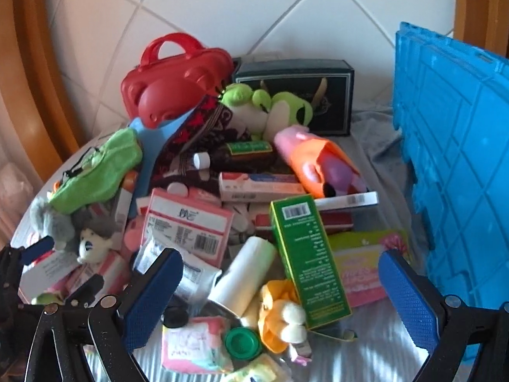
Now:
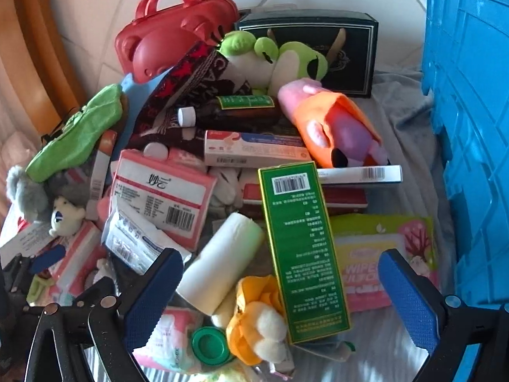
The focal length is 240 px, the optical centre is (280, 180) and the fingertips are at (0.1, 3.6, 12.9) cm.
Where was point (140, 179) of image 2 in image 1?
[171, 212]
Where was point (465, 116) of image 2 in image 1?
[424, 149]
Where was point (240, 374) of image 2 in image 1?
[267, 366]
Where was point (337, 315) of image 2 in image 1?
[340, 304]
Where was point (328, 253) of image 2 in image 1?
[328, 259]
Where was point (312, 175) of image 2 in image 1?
[311, 204]
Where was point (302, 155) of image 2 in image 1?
[298, 190]
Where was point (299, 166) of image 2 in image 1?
[300, 198]
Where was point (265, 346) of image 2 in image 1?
[291, 329]
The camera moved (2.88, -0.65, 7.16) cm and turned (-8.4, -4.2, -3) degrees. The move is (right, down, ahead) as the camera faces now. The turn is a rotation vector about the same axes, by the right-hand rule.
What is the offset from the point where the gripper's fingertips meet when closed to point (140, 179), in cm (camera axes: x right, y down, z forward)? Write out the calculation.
Match in image 1: (171, 212)
Lens distortion: too large to triangulate
Depth by eye ≈ 21.8 cm
Right of the camera ≈ -14.4 cm
Down from the camera ≈ -0.1 cm
From the fingertips = (right, down, depth) − fingertips = (-14.4, -0.1, 21.8) − (0.1, 3.6, 12.9) = (-14.5, -3.7, 8.9) cm
If I closed now, would that point be between the fingertips? no
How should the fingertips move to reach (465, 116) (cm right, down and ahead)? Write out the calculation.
Match in image 1: (424, 149)
Lens distortion: too large to triangulate
Depth by eye ≈ 18.0 cm
Right of the camera ≈ 18.5 cm
Down from the camera ≈ -6.3 cm
From the fingertips = (right, down, depth) − fingertips = (18.5, -6.3, 18.0) − (0.1, 3.6, 12.9) = (18.4, -9.9, 5.1) cm
If I closed now, would that point be between the fingertips? no
